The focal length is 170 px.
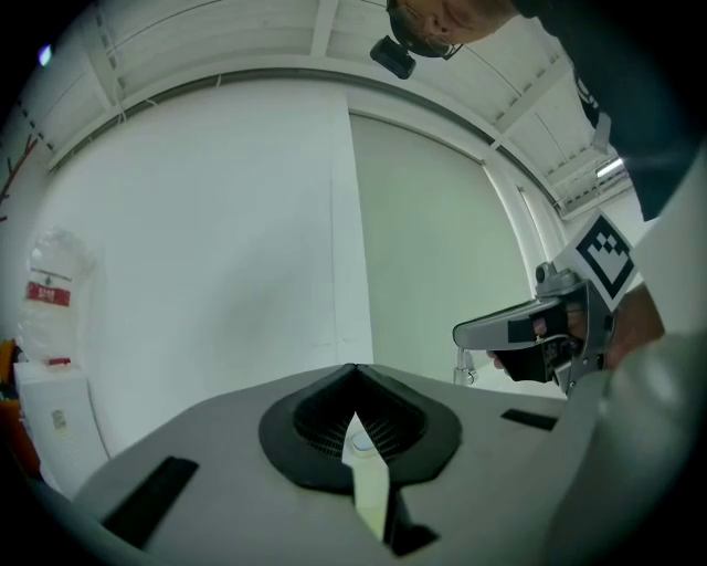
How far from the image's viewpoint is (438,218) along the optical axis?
0.81 m

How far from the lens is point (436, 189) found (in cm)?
89.2

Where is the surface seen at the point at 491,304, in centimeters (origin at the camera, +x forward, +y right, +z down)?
(77.4, 76.5, 12.7)

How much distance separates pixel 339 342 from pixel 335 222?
33.4 cm

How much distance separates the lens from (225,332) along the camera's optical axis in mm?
328

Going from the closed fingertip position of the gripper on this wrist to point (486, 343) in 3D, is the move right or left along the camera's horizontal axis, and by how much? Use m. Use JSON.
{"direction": "right", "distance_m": 0.116}

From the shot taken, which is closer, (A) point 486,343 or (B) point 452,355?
(A) point 486,343

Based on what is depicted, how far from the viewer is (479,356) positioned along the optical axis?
664mm

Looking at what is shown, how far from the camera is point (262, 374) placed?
32.8cm

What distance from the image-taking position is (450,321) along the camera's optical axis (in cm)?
66.4

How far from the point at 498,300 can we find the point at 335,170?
1.09 m

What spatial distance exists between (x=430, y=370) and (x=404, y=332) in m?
0.20

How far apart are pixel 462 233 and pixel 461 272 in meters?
0.26

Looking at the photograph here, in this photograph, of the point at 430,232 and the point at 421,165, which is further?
the point at 421,165

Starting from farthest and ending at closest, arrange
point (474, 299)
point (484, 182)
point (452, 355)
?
point (484, 182)
point (474, 299)
point (452, 355)

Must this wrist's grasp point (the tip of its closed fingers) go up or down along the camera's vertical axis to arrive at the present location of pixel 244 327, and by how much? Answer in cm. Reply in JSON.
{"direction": "down", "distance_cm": 5.4}

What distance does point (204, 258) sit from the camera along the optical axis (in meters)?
0.35

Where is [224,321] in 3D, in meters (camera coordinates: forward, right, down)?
(0.334, -0.307, 0.094)

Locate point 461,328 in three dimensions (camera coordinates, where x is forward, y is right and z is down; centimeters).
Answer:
(15.1, 11.0, 4.8)

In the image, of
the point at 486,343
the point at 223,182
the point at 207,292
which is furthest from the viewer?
the point at 223,182

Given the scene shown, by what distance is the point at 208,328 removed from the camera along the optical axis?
0.32 meters

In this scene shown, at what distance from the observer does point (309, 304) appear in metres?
0.40

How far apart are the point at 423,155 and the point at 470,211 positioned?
52.5 centimetres

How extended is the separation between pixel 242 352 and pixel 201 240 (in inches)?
12.72

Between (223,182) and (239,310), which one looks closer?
(239,310)

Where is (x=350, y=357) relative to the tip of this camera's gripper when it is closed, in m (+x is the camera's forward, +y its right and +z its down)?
(0.280, -0.016, 0.134)

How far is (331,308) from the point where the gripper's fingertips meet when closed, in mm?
306
